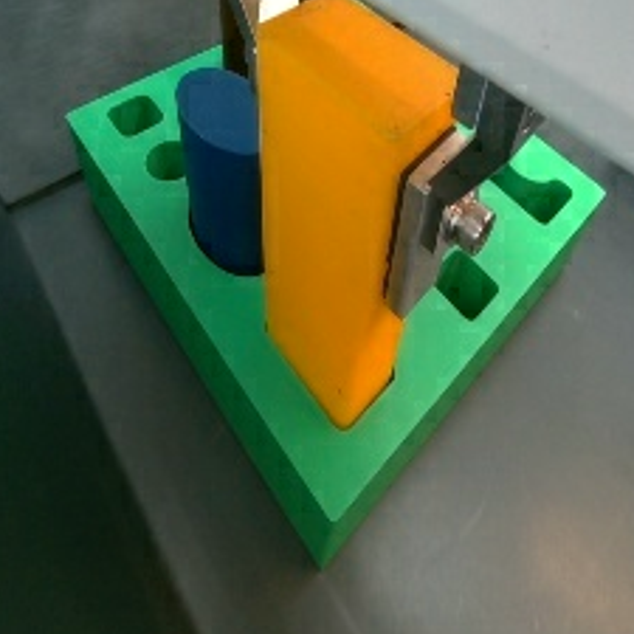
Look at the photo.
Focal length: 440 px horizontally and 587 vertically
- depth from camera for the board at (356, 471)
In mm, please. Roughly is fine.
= 172
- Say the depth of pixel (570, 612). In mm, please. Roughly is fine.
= 198
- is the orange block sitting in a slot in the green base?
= yes, it is
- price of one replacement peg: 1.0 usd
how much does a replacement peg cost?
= 1.0 usd
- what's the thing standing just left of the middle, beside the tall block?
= a blue cylinder
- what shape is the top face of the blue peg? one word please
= oval
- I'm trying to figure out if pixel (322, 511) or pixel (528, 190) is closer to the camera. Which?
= pixel (322, 511)
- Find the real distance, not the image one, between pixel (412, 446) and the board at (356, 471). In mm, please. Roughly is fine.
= 46
